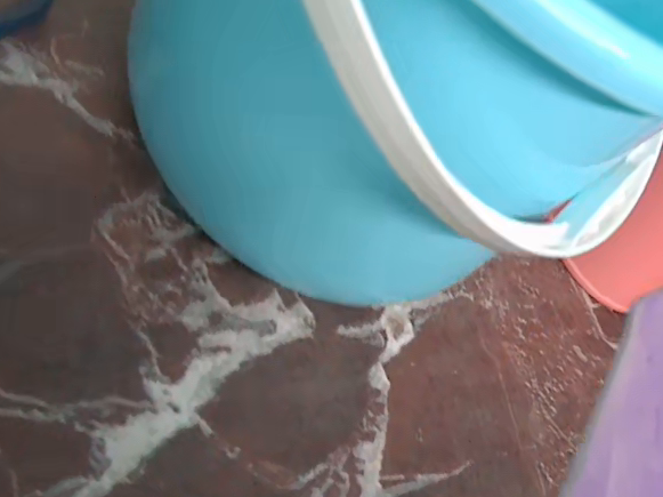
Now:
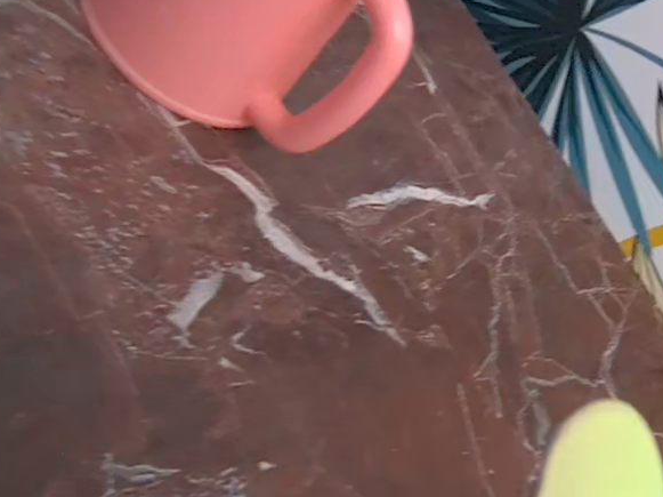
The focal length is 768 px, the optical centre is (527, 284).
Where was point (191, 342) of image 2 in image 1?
hidden
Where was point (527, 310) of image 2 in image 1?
out of view
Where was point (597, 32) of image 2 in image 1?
out of view
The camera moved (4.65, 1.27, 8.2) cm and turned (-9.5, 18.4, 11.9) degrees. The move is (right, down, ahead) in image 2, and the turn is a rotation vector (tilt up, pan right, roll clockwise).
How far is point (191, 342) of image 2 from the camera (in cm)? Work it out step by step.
Match in image 1: hidden, so can't triangulate
Depth by eye ~ 28.7 cm
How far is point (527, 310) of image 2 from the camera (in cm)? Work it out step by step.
Match in image 1: out of view, so can't triangulate
Depth by eye ~ 46.2 cm
